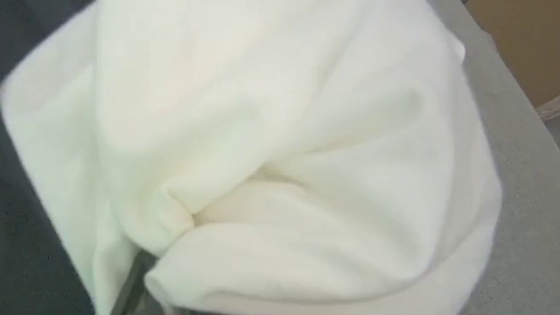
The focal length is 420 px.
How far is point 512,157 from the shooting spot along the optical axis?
362 millimetres

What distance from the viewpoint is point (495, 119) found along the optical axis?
379mm

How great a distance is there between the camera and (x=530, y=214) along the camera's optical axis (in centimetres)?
32.5

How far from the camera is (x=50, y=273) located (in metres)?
0.11

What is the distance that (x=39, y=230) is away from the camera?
11.9 centimetres

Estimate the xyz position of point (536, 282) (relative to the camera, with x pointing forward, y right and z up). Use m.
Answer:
(0.284, 0.156, -0.078)

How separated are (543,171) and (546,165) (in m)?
0.01

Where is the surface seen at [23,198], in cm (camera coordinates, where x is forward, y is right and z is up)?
(12.0, -8.2, -1.2)

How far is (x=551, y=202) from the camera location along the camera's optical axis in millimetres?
360

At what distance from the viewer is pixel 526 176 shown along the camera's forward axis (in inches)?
14.07

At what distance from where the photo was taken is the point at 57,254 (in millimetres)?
118

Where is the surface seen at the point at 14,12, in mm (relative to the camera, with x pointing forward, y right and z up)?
(158, -108, 61)

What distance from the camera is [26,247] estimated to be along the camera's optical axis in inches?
4.49
